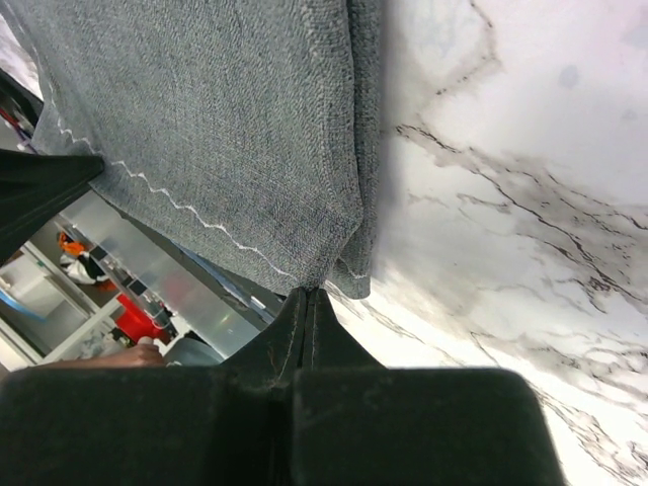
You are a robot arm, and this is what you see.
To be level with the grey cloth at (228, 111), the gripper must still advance 5.4 cm.
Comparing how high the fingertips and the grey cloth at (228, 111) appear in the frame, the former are lower.
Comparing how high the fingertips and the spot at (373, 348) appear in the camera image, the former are higher.
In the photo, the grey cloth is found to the left of the gripper.
